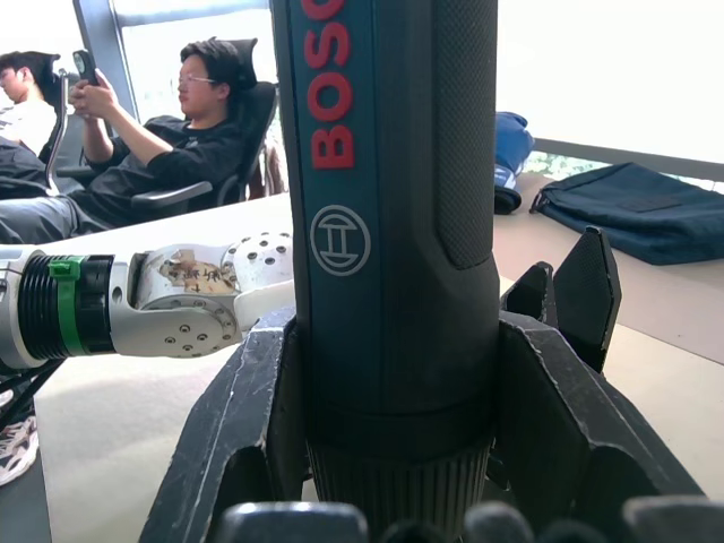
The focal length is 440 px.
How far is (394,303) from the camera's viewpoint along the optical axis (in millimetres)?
71

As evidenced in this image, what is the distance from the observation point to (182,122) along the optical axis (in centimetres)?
139.9

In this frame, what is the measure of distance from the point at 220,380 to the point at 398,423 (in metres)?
0.031

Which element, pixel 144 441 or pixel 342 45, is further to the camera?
pixel 144 441

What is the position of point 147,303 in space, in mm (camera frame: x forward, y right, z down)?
(228, -111, 17)

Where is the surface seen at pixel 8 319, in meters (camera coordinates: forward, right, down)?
(0.210, -0.170, 0.024)

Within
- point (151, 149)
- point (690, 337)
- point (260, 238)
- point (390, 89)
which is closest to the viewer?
point (390, 89)

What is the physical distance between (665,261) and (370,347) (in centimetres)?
50.0

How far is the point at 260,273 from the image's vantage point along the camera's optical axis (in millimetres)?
238

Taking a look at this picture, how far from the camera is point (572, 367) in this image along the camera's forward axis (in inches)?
2.65

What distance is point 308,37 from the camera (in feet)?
0.214

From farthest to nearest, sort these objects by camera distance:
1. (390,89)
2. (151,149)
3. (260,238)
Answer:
(151,149), (260,238), (390,89)

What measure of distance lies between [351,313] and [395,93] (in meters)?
0.035

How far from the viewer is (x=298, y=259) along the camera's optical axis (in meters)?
0.078

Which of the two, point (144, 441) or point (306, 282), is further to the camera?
point (144, 441)

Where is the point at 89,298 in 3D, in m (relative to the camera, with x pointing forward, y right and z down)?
(0.222, -0.138, 0.014)

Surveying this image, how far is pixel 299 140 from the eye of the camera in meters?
0.070

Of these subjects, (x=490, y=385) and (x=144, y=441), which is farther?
(x=144, y=441)

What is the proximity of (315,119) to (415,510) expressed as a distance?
71mm

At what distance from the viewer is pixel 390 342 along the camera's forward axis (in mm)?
73

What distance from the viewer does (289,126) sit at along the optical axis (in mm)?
70

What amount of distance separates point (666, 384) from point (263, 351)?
0.321 metres

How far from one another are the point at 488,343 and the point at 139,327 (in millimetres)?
206
